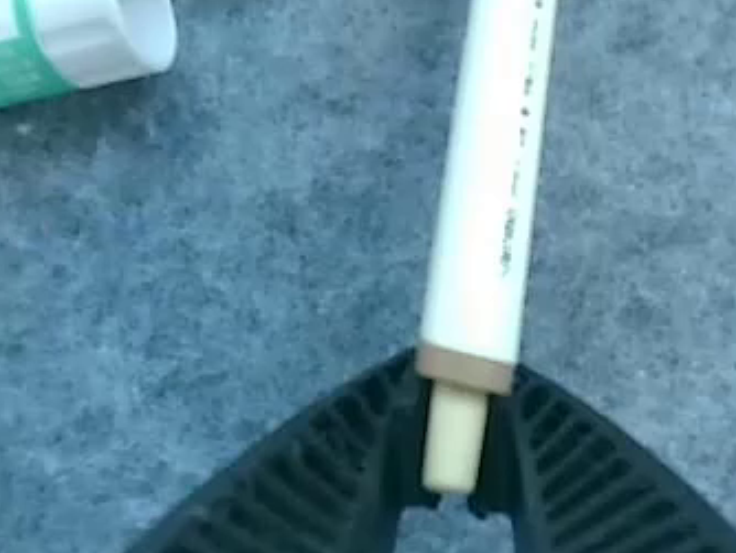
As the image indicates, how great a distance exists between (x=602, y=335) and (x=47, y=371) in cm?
8.1

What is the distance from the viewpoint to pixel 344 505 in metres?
0.10

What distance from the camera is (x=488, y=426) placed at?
0.391 ft

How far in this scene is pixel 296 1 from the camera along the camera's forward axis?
15.2cm

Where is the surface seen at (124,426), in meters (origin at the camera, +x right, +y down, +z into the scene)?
(-0.035, 0.021, 0.153)

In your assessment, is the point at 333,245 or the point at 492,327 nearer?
the point at 492,327

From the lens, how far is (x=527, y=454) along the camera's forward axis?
0.11m

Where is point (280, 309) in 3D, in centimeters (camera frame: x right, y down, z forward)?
(-1.2, 0.5, 14.9)

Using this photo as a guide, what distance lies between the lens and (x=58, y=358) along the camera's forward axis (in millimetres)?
156

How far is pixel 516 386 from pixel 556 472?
1.8 cm

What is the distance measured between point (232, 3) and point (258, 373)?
0.06 meters

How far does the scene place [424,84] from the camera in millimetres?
146

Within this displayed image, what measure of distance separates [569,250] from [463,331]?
0.106ft

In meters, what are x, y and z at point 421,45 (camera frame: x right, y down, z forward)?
(0.008, -0.035, 0.147)

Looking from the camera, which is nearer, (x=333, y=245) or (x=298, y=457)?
(x=298, y=457)

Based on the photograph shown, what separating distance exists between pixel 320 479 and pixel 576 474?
26mm

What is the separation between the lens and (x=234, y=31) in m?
0.15

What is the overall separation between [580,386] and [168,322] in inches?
2.40

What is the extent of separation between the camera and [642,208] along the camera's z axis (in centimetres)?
13.8

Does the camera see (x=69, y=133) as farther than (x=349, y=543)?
Yes

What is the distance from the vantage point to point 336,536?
0.10 m
